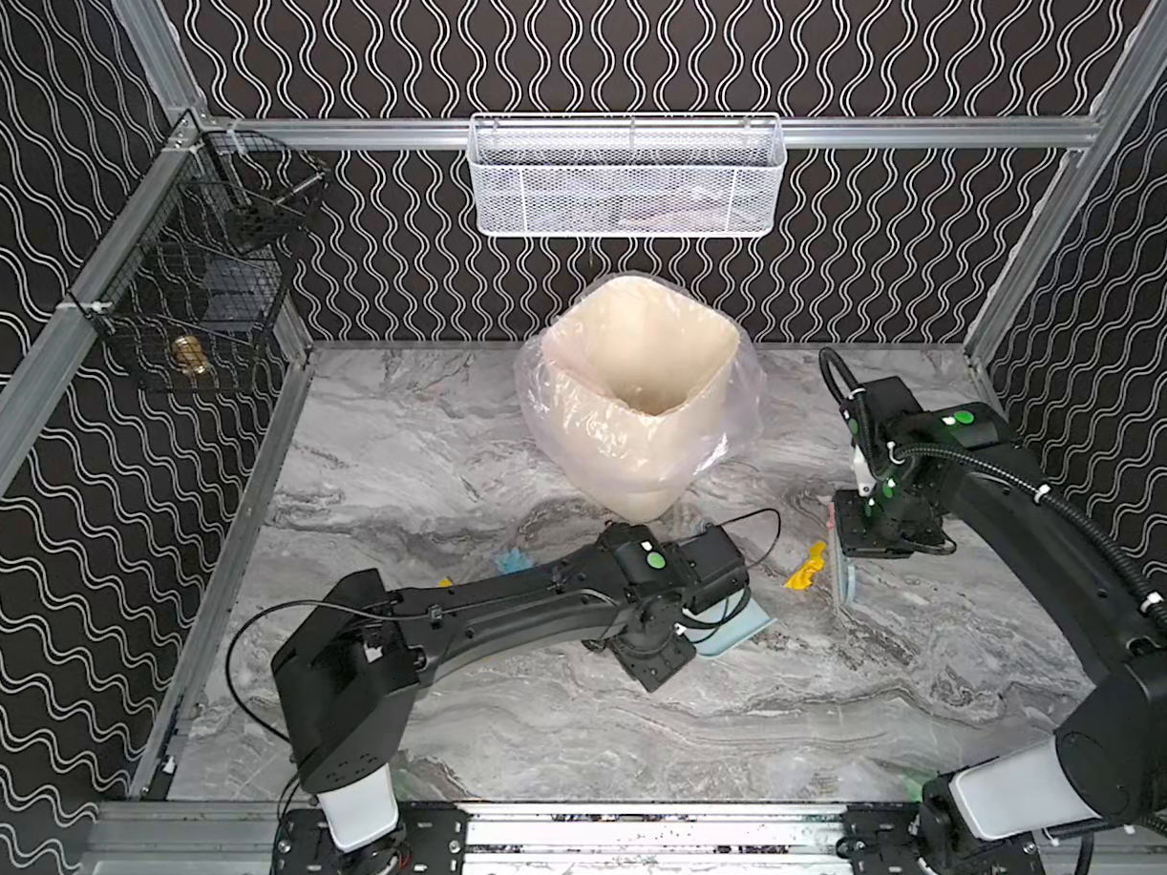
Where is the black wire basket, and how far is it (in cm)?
(195, 285), 94.1 cm
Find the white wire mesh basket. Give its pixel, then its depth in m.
(608, 177), 1.044 m
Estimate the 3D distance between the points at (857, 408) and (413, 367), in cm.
77.3
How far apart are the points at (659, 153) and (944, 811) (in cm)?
65.8
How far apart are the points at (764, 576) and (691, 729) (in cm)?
22.7
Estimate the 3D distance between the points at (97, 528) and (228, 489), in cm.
26.3
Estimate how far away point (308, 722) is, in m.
0.46
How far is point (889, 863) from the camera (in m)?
0.74
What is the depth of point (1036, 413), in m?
1.10
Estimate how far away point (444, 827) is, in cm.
76.8
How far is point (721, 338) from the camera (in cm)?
90.1
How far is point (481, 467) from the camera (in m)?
1.08
